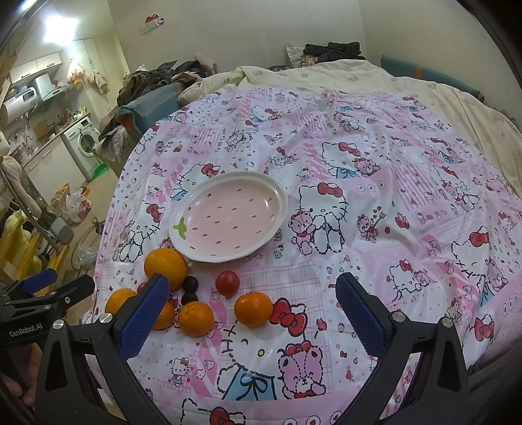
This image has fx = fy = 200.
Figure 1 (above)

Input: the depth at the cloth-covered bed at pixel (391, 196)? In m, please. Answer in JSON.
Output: {"estimate_m": 0.275}
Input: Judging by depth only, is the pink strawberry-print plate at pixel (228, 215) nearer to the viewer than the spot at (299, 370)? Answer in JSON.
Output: {"estimate": false}
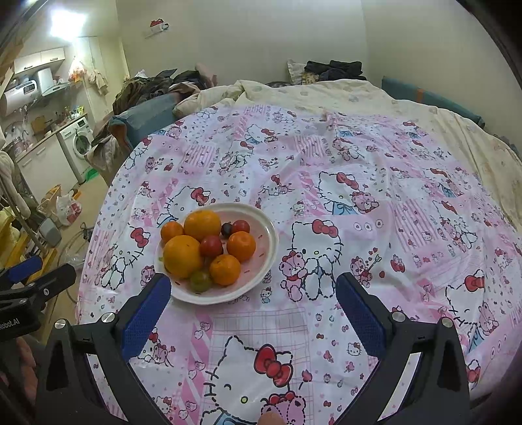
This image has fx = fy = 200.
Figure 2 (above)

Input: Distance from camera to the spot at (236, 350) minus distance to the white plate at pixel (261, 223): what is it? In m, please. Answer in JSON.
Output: {"estimate_m": -0.129}
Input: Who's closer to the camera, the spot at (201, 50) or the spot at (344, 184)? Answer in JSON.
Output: {"estimate": "spot at (344, 184)"}
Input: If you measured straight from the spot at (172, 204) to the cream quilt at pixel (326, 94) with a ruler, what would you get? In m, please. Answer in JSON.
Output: {"estimate_m": 1.111}
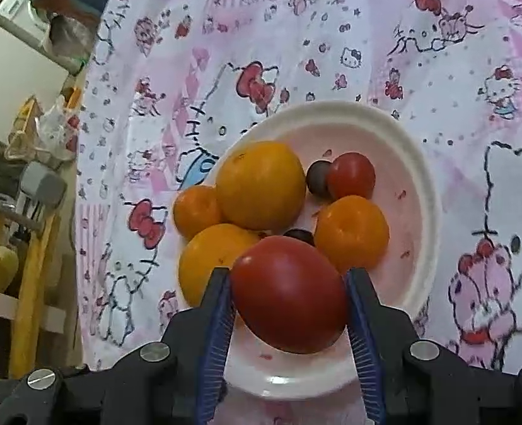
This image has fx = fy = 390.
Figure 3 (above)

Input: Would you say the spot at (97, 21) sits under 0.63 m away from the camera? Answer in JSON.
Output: {"estimate": true}
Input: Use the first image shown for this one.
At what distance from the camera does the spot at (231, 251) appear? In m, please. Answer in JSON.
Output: {"estimate_m": 0.289}
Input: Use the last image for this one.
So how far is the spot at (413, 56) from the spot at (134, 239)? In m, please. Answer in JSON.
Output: {"estimate_m": 0.271}
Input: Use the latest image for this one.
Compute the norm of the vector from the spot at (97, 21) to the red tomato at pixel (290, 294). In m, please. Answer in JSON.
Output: {"estimate_m": 0.512}
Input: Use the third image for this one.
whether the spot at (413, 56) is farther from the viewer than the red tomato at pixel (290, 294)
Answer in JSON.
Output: {"estimate": true}
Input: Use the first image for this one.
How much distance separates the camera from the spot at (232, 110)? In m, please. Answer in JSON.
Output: {"estimate_m": 0.626}
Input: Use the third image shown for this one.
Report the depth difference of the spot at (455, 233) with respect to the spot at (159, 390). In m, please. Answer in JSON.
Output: {"estimate_m": 0.120}
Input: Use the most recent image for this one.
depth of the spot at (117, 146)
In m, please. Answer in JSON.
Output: {"estimate_m": 0.440}
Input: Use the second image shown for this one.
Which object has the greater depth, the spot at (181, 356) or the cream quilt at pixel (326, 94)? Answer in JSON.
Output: {"estimate": "cream quilt at pixel (326, 94)"}
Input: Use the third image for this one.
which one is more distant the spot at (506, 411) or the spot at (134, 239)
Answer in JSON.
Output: {"estimate": "spot at (134, 239)"}
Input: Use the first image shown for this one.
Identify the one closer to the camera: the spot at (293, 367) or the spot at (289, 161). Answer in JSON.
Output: {"estimate": "spot at (293, 367)"}
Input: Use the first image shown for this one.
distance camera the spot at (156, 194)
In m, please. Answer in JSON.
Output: {"estimate_m": 0.394}
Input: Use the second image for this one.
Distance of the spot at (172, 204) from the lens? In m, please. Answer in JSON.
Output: {"estimate_m": 0.407}
